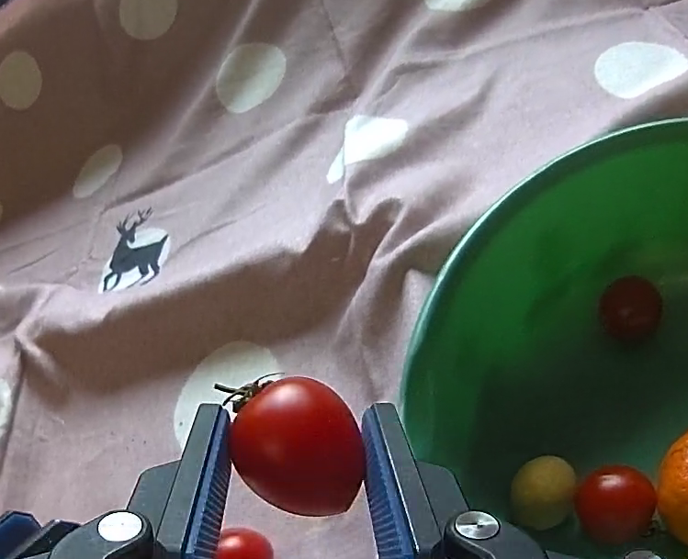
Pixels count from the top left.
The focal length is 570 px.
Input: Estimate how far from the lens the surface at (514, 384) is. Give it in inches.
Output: The depth is 8.5 in.
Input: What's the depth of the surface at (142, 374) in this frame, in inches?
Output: 12.8 in, roughly.
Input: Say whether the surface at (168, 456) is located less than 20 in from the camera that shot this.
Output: yes
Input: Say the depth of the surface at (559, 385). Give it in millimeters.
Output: Close to 216 mm.
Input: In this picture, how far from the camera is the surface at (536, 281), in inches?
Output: 8.5 in or so.
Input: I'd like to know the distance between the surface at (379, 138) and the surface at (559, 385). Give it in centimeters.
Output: Roughly 19.2 cm.
